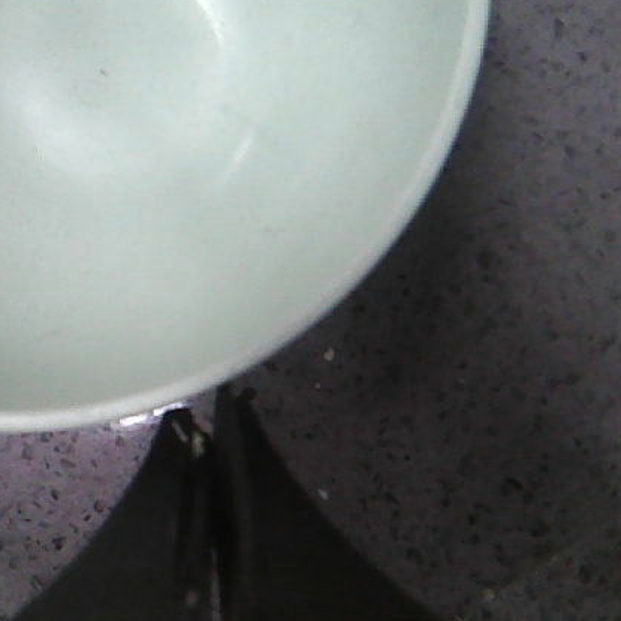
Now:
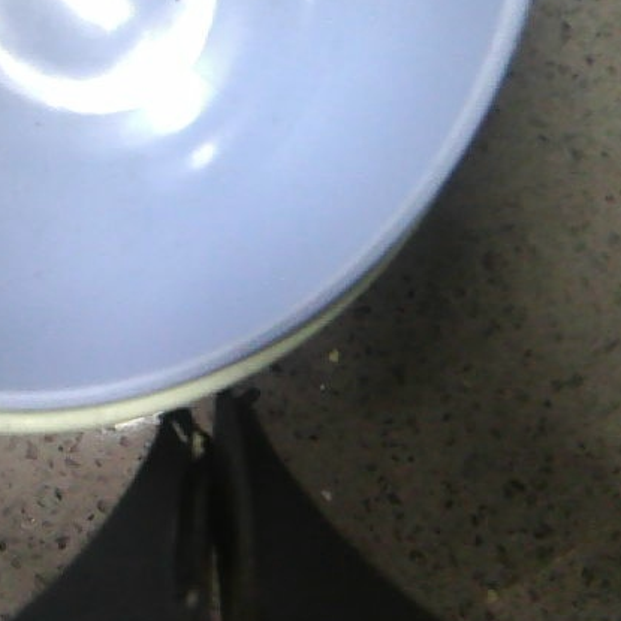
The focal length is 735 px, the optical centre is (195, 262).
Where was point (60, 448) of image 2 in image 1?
[56, 448]
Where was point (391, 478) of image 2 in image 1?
[387, 476]
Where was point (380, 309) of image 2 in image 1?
[375, 307]
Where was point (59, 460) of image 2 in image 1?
[54, 460]
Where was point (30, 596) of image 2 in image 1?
[27, 597]
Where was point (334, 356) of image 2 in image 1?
[329, 355]
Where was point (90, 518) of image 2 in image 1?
[86, 519]
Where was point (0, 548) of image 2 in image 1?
out of view
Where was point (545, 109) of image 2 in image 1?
[539, 107]
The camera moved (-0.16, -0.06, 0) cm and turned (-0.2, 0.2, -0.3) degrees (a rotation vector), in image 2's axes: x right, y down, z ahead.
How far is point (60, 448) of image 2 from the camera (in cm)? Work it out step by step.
In image 1: (56, 448)
Lens distortion: small
Corrected for the turn = (56, 448) rotated by (0.2, -0.2, 0.3) degrees = (52, 445)
Disparity in x = 52 − 60 = -8 px, too small to triangulate
Depth ≈ 15.8 cm
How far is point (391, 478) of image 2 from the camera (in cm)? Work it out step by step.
In image 1: (387, 476)
Lens distortion: small
Corrected for the turn = (387, 476) rotated by (0.2, -0.2, 0.3) degrees = (383, 474)
Disparity in x = 383 − 391 = -8 px, too small to triangulate
Depth ≈ 15.3 cm
